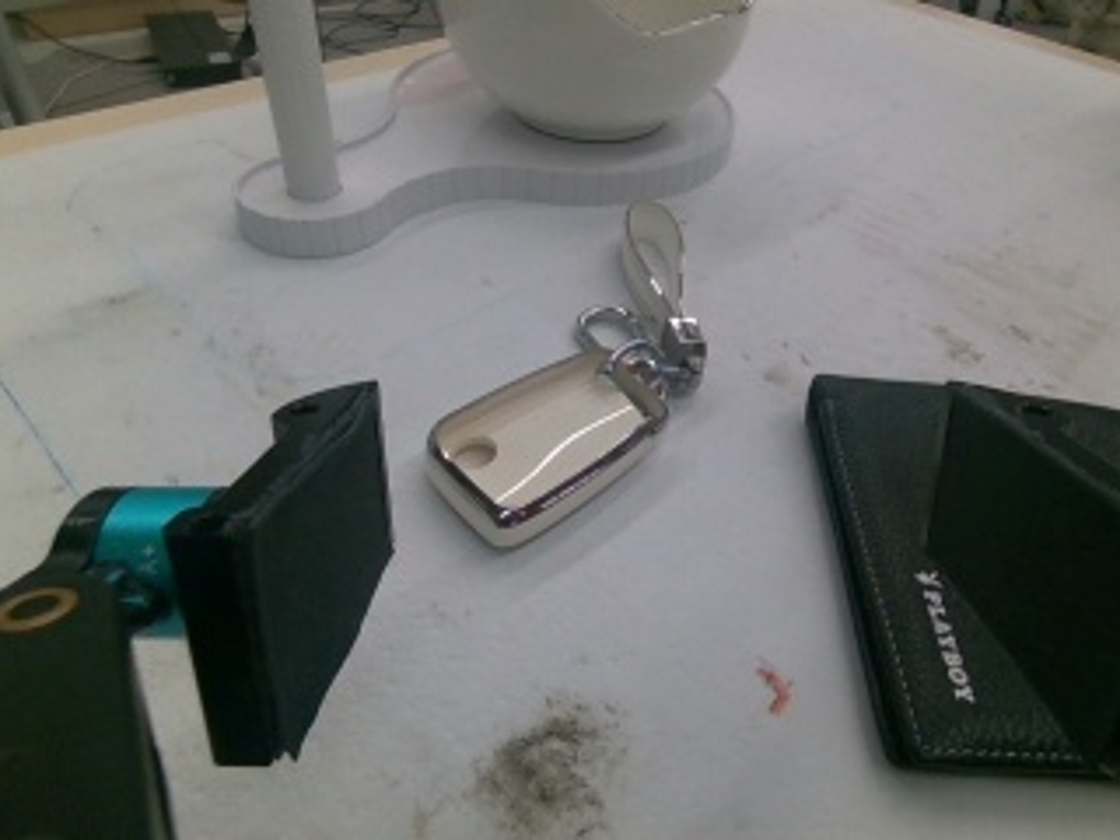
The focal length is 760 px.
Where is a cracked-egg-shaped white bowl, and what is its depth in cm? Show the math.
Location: (603, 61)
Edge pixels: (470, 71), (722, 71)
Apparent span = 722 - 470 = 252 px
True span ≈ 10.6 cm
Distance from the camera = focal length · true span / apparent span = 760 · 10.6 / 252 = 32.0 cm
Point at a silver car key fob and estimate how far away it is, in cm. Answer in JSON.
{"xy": [547, 449], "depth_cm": 20.8}
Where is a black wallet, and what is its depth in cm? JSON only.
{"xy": [897, 561], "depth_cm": 19.0}
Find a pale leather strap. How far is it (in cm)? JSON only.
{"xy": [656, 260], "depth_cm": 28.4}
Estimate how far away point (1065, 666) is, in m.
0.079
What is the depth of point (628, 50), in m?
0.292
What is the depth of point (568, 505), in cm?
20.2
